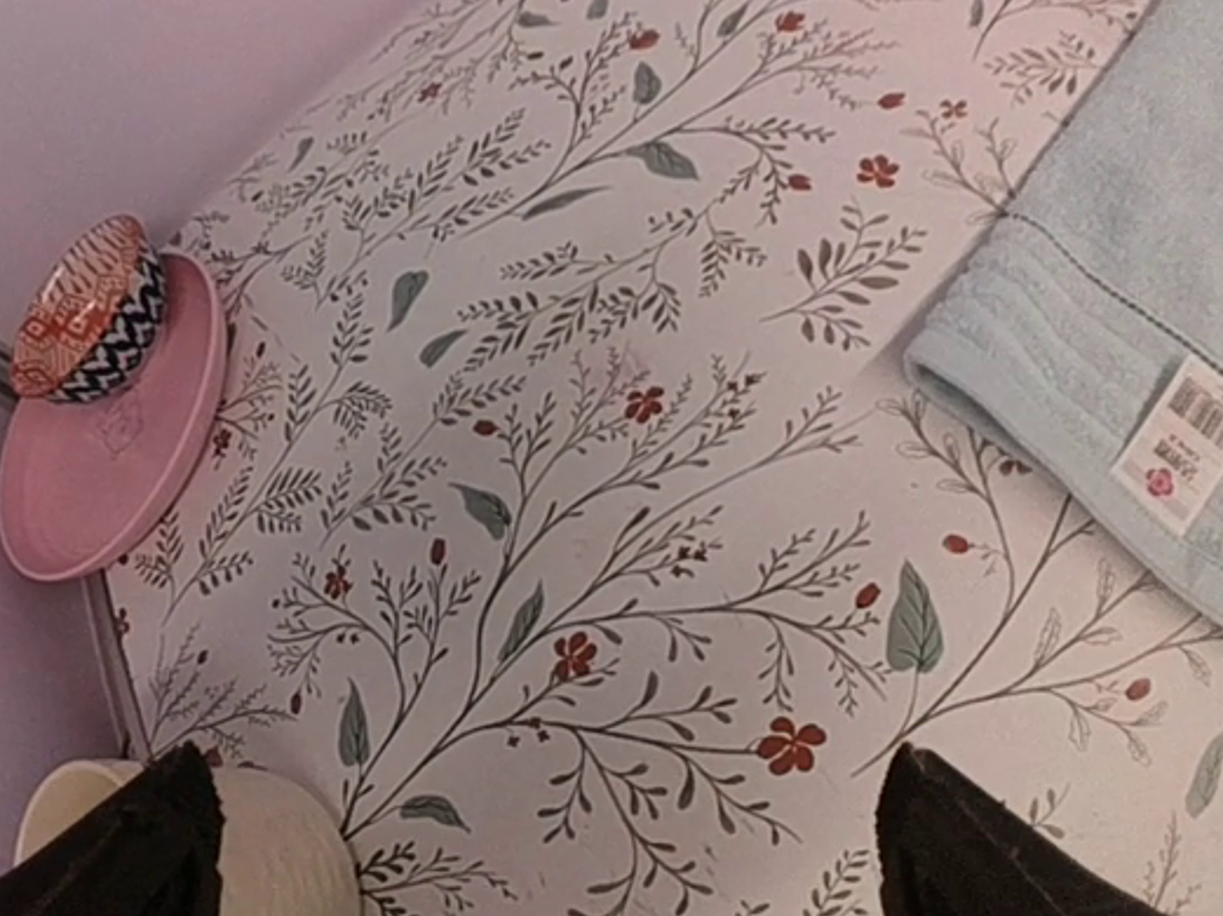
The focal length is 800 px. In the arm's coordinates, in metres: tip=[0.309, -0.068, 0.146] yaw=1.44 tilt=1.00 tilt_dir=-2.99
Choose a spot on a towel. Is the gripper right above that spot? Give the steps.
Towel: pixel (1120, 334)
Where the gripper would land: (748, 795)
Gap right in the picture ≈ 0.140 m
Gap up in the picture ≈ 0.121 m
Picture right, in the arm's axes = (cos(yaw), sin(yaw)) = (cos(1.44), sin(1.44)) = (0.130, 0.991)
Picture up, in the arm's axes = (-sin(yaw), cos(yaw)) = (-0.991, 0.130)
Move = gap right * picture right + gap up * picture up = 0.140 * (0.130, 0.991) + 0.121 * (-0.991, 0.130) = (-0.102, 0.154) m
Goal = tip + move = (0.309, -0.068) + (-0.102, 0.154) = (0.207, 0.086) m
Distance to move = sqrt((-0.102)^2 + 0.154^2) = 0.185 m
Lined up (within 0.02 m)? 0.185 >= 0.02, so no
